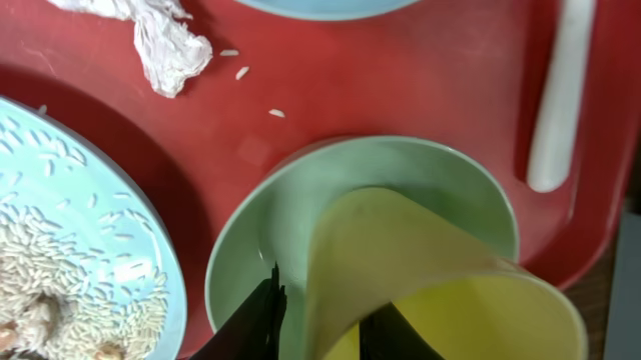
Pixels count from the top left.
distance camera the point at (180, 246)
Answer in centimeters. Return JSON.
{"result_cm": 15.2}

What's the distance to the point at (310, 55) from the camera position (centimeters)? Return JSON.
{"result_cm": 13.1}

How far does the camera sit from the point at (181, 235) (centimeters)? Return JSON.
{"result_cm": 15.0}

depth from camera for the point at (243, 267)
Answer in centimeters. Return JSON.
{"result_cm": 13.1}

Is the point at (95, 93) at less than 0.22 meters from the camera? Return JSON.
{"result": true}

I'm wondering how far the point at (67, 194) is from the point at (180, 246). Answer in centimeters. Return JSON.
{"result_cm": 5.0}

